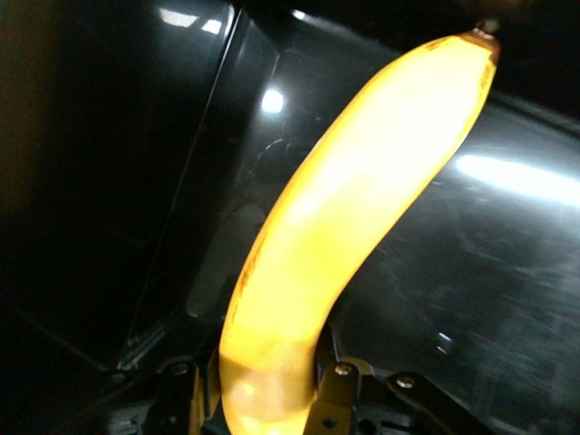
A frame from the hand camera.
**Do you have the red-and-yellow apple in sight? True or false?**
false

**The spot at <29, 190> nearer to the lens than the spot at <518, 378>? True or false?**
true

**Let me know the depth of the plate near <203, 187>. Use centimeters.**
I don't see any plate in this image.

**What's the depth to the banana near <362, 227> in centimeters?**
11.3 centimetres

